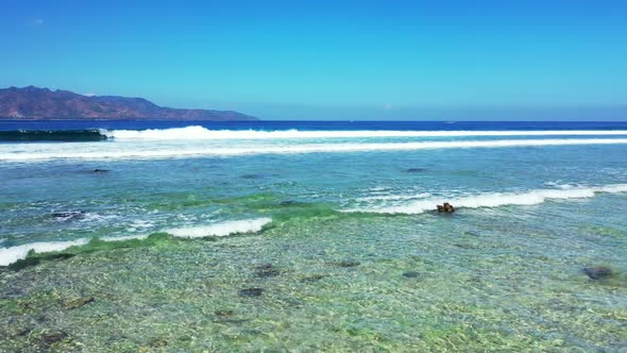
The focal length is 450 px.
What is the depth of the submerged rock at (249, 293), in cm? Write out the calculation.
Opposite edges: (239, 293), (263, 291)
Real size ≈ 31.1 cm
Size in the image = sqrt((263 - 239)^2 + (293 - 291)^2) = 24 px
Distance = focal length * real size / size in the image = 450 * 31.1 / 24 = 583.1 cm
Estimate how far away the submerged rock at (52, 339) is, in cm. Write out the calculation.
Opposite edges: (39, 341), (67, 333)
Real size ≈ 29.4 cm
Size in the image = sqrt((67 - 39)^2 + (341 - 333)^2) = 29 px
Distance = focal length * real size / size in the image = 450 * 29.4 / 29 = 456.2 cm
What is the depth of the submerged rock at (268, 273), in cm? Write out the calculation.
Opposite edges: (255, 274), (279, 271)
Real size ≈ 35.3 cm
Size in the image = sqrt((279 - 255)^2 + (274 - 271)^2) = 24 px
Distance = focal length * real size / size in the image = 450 * 35.3 / 24 = 661.9 cm
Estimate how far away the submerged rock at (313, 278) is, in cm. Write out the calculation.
Opposite edges: (301, 280), (324, 276)
Real size ≈ 33.2 cm
Size in the image = sqrt((324 - 301)^2 + (280 - 276)^2) = 23 px
Distance = focal length * real size / size in the image = 450 * 33.2 / 23 = 649.6 cm
